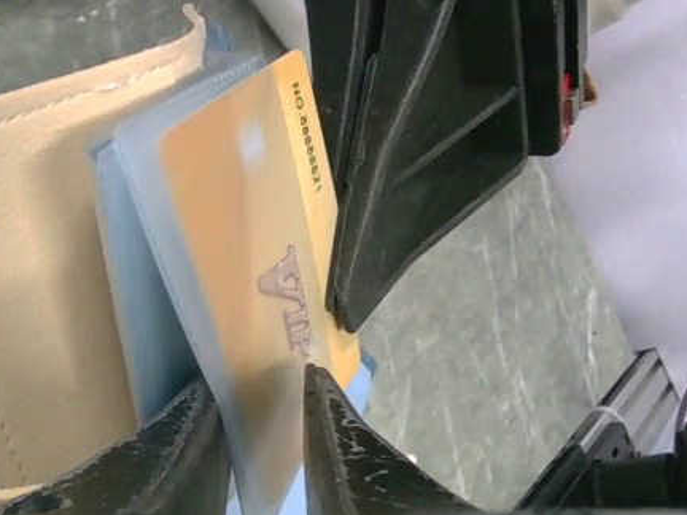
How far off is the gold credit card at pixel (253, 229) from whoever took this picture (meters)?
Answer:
0.134
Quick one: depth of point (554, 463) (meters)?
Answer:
0.537
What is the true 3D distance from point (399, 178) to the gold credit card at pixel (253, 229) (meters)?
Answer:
0.050
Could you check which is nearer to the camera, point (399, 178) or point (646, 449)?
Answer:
point (399, 178)
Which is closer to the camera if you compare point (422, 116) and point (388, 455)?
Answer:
point (388, 455)
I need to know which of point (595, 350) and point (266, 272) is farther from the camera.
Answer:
point (595, 350)
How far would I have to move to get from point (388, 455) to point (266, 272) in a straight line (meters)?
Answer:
0.057
